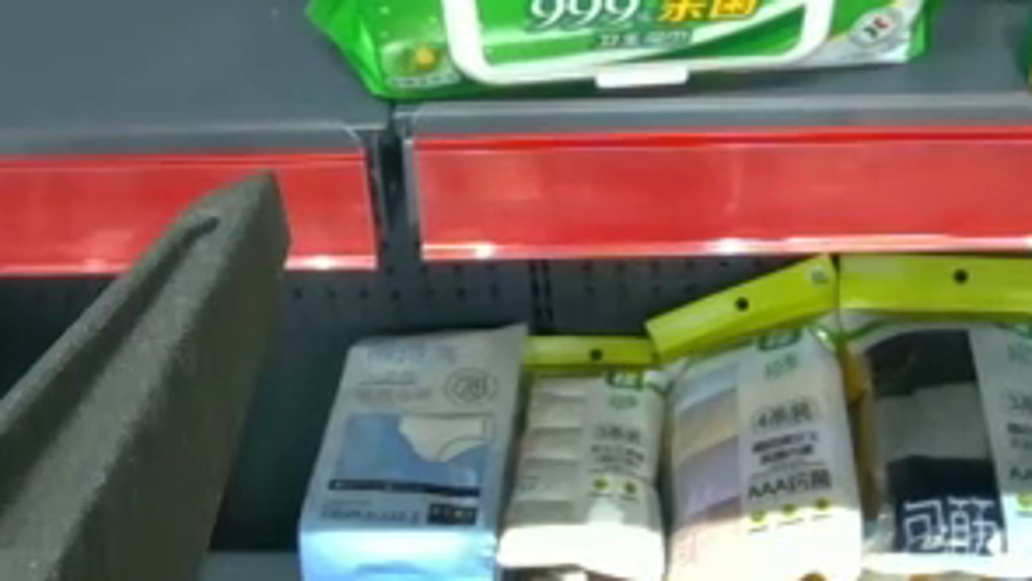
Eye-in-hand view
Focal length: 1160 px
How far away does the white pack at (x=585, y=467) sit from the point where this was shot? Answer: About 71.6 cm.
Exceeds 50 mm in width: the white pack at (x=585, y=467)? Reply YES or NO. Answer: YES.
